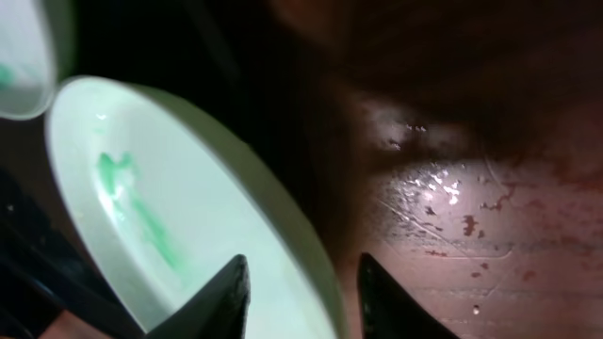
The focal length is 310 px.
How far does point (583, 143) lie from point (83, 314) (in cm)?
37.5

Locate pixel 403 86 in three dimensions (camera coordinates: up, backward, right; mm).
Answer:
(26, -97, 33)

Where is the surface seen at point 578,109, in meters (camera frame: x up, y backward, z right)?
(0.016, -0.082, 0.076)

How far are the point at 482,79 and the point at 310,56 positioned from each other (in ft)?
0.17

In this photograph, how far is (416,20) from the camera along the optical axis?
87mm

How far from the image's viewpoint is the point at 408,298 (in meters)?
0.07

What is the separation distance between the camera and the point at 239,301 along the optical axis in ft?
0.27

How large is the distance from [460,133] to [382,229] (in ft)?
0.16

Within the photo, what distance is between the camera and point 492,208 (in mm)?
104

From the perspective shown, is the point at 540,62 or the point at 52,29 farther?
the point at 52,29

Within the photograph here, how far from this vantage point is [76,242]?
0.25 meters

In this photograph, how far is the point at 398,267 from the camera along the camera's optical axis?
5.20 inches

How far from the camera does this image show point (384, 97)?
0.331 ft

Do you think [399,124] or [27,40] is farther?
[27,40]

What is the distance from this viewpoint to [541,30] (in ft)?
0.26

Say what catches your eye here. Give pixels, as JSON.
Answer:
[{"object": "pale mint plate", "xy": [161, 188]}]

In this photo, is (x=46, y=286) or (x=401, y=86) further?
(x=46, y=286)

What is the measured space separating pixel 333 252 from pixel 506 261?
6.8cm
